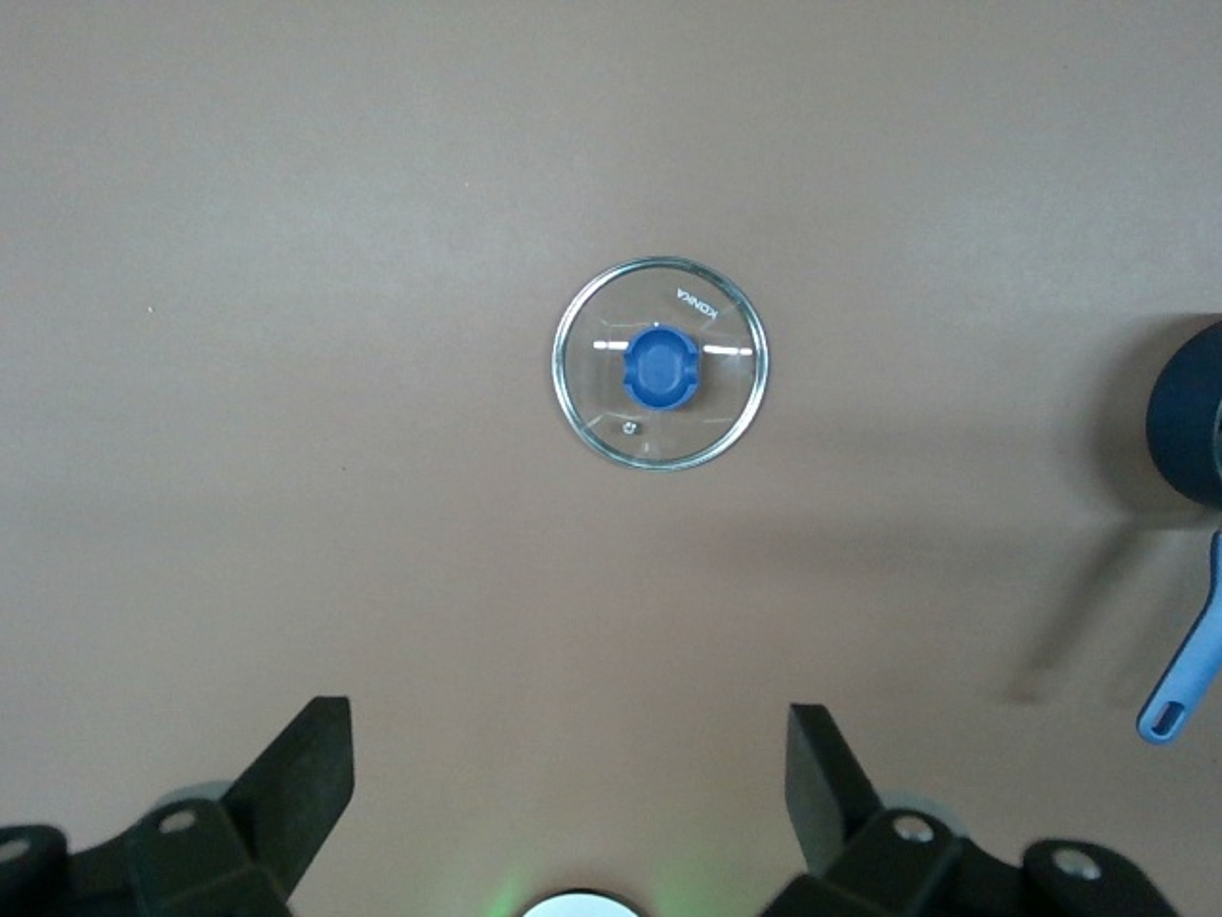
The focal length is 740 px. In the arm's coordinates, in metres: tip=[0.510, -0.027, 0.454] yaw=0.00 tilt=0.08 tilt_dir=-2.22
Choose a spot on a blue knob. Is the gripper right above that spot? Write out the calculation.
Blue knob: pixel (659, 358)
Spot straight below the gripper: (630, 458)
Error right in the image ≈ 0.024 m
Error up in the image ≈ 0.082 m
Image right, in the arm's axes = (cos(yaw), sin(yaw)) = (cos(0.00), sin(0.00)) = (1.000, 0.000)
Image up, in the arm's axes = (-sin(yaw), cos(yaw)) = (0.000, 1.000)
Move = error right · image right + error up · image up = 0.024 · (1.000, 0.000) + 0.082 · (0.000, 1.000) = (0.024, 0.082) m
New position = tip + move = (0.510, -0.027) + (0.024, 0.082) = (0.534, 0.055) m
Distance to move = √(0.024² + 0.082²) = 0.085 m
Lined up (within 0.02 m)? 0.085 ≥ 0.02, so no
